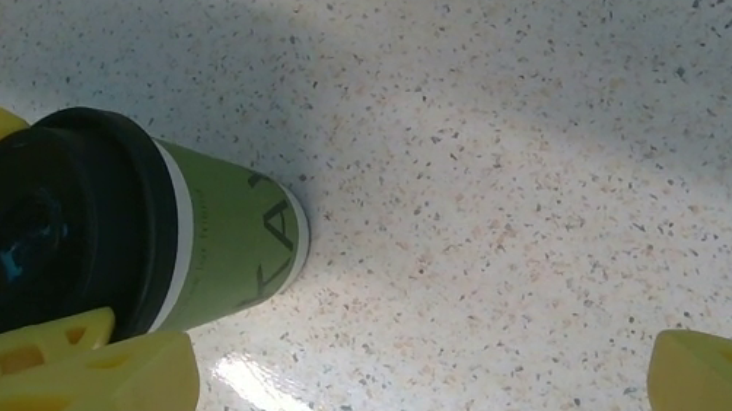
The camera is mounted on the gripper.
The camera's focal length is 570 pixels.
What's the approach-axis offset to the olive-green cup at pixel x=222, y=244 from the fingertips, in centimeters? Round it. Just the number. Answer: 10
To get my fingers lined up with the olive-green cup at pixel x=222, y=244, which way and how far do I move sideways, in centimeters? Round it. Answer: left by 7
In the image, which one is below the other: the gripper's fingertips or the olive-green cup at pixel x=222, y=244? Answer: the gripper's fingertips
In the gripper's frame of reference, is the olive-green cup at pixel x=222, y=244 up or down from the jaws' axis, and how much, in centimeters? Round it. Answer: down by 5
